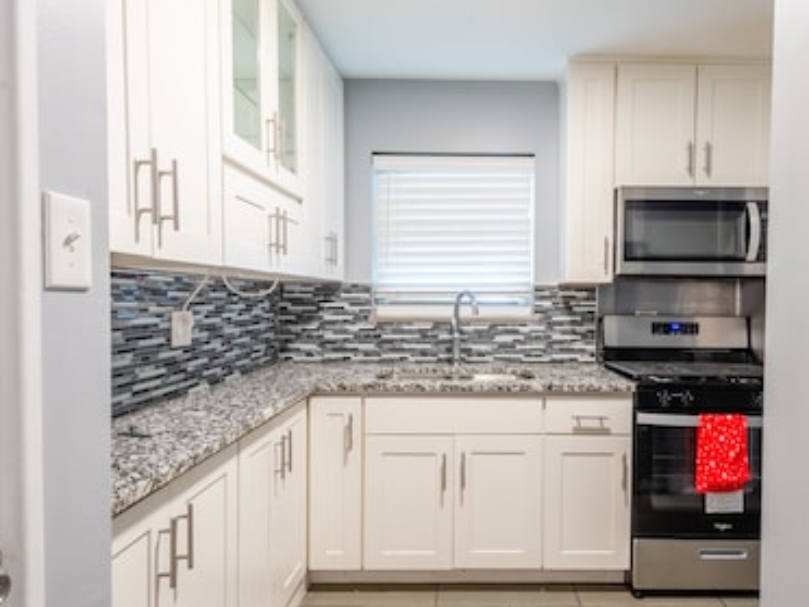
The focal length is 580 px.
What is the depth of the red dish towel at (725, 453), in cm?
236.1
